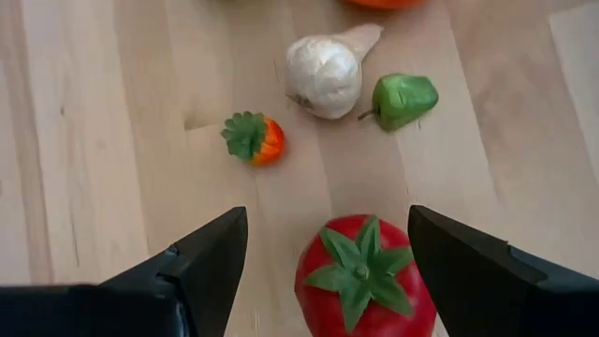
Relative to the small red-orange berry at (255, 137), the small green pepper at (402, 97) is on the right in the image.
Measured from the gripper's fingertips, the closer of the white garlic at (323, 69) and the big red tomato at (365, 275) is the big red tomato.
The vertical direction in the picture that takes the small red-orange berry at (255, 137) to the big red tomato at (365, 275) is down.
